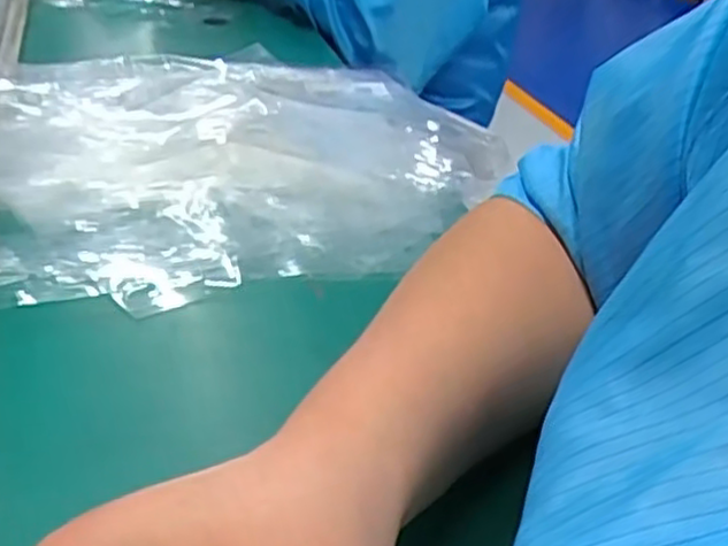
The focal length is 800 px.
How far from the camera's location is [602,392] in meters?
0.205

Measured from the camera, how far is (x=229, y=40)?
93.0 centimetres

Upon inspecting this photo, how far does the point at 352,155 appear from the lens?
56.1 centimetres

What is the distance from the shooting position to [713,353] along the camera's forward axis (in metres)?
0.188

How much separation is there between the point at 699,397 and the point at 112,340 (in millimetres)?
304

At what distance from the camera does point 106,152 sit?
53.8cm

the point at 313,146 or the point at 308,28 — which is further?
the point at 308,28

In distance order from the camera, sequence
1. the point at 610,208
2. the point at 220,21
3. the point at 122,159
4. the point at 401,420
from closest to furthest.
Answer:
1. the point at 401,420
2. the point at 610,208
3. the point at 122,159
4. the point at 220,21

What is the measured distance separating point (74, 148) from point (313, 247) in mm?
180

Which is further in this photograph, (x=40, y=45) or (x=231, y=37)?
(x=231, y=37)

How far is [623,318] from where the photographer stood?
22.0 centimetres

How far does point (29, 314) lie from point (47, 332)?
0.017 meters

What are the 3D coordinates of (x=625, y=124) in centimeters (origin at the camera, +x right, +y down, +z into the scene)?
(10.2, -5.8, 30.8)

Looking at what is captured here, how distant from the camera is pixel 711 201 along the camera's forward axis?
0.208 meters

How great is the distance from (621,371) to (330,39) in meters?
0.774

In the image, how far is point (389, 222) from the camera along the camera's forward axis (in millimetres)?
524

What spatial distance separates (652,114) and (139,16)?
80.8 centimetres

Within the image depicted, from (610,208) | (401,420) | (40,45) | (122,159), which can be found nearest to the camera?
(401,420)

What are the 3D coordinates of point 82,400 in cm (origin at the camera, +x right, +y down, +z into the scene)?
(-12.9, 5.9, 37.3)

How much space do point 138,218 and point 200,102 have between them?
0.124 m

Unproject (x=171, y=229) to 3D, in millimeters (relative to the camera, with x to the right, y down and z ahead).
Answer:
(-115, -26, 490)

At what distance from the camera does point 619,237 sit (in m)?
0.308

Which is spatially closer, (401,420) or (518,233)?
(401,420)
